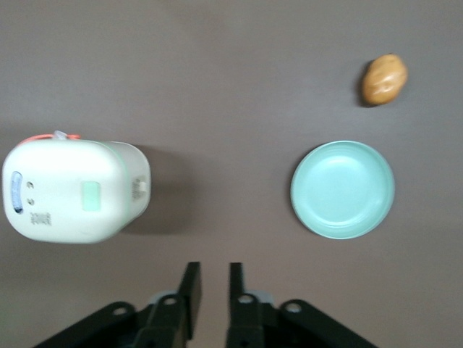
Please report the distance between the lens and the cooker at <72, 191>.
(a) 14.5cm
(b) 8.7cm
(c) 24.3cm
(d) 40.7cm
(d) 40.7cm
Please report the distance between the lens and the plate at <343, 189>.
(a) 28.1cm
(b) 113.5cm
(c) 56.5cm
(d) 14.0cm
(c) 56.5cm
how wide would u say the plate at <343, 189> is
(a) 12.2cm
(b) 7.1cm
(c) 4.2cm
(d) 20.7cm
(d) 20.7cm
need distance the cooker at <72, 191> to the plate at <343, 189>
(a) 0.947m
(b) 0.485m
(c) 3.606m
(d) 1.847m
(b) 0.485m
